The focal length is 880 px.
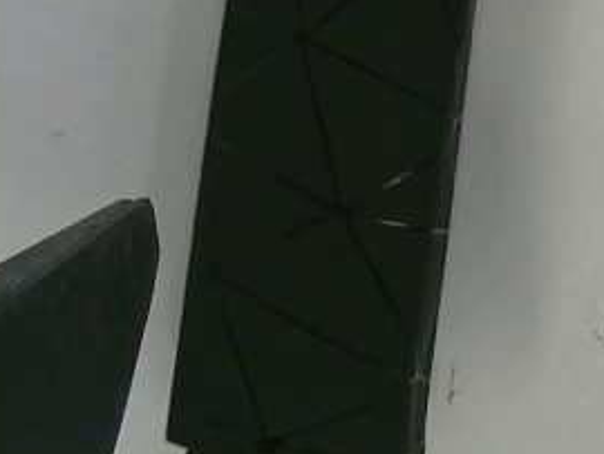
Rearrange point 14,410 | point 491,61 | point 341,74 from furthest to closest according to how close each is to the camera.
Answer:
point 491,61
point 341,74
point 14,410

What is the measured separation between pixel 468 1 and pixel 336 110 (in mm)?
38

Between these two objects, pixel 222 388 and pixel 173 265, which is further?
pixel 173 265

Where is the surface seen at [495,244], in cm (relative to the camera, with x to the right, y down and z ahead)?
(4.8, 0.4, 21.6)

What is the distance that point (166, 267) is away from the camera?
22.8cm

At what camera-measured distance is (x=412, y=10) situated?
183mm

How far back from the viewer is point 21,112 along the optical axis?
0.752ft

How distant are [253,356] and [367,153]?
0.051 m

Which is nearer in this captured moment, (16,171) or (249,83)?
(249,83)

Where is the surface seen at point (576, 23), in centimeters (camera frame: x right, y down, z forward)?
(6.8, -5.0, 20.8)

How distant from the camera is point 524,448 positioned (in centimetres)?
22.0

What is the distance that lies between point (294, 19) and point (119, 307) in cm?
7.8

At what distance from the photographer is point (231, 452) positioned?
0.202m

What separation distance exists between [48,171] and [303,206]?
0.248ft

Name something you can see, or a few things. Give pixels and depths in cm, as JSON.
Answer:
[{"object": "black oblong faceted case", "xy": [356, 30], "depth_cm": 18.5}]

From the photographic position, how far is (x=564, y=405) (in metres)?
0.217

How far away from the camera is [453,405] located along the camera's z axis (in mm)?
221

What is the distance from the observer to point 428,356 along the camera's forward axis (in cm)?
20.3
